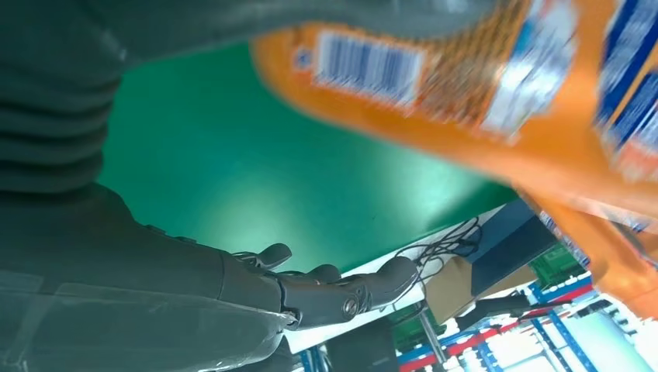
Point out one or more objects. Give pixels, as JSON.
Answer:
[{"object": "labelled bottle", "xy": [434, 86]}]

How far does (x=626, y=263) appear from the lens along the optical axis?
0.457 m

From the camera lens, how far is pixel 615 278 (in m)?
0.456

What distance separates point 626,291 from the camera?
45.3 cm
